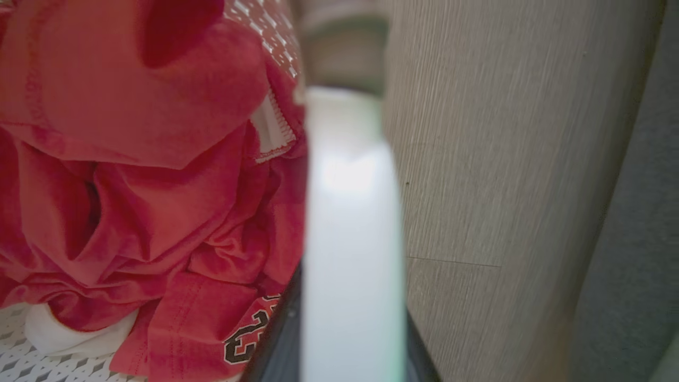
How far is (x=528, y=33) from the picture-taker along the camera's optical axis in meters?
0.16

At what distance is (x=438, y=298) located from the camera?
0.20 m

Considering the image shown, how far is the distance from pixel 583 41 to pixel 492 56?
57 mm

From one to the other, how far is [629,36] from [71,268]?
344mm

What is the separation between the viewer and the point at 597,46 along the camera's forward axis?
6.23 inches

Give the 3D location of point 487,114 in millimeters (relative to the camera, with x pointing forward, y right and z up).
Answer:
(174, 100, 50)

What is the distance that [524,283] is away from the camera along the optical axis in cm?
19.3

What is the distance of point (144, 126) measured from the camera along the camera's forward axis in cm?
7.7

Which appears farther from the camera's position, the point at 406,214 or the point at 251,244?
the point at 406,214

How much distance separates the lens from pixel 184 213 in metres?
0.13

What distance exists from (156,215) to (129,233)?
1.6 centimetres

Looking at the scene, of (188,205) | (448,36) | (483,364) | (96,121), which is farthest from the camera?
(483,364)

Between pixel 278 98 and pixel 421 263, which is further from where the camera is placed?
pixel 421 263

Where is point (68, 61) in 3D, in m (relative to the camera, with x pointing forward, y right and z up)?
(0.063, -0.068, 0.032)

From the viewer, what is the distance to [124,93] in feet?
0.23

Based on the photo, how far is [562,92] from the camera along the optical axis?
0.17 meters

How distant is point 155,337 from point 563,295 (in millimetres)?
276

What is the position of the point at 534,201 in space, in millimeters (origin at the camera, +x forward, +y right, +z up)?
(181, 138, -9)

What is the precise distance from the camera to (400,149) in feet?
0.61

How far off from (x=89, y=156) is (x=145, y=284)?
8.7cm

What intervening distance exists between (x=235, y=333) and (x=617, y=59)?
29.6 cm

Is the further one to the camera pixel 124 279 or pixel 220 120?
pixel 124 279

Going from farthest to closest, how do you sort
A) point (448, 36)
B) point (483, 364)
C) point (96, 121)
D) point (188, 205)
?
point (483, 364) → point (448, 36) → point (188, 205) → point (96, 121)
